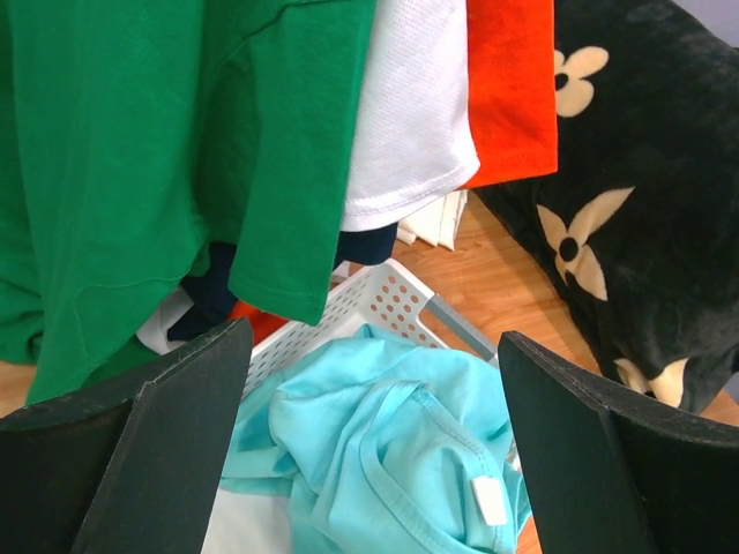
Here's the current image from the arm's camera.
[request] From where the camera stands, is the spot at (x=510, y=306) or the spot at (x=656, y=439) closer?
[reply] The spot at (x=656, y=439).
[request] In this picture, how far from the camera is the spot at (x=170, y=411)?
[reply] 9.2 centimeters.
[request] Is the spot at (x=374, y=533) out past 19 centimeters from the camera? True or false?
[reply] True.
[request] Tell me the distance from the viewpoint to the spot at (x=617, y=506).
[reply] 7.5 centimeters.
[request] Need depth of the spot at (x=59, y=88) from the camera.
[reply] 22.3 centimeters.
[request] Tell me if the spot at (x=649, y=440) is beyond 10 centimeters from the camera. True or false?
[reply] False.
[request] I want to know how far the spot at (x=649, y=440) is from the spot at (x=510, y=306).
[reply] 53.9 centimeters.
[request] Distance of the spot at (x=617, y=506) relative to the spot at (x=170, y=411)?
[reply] 8.5 centimeters.
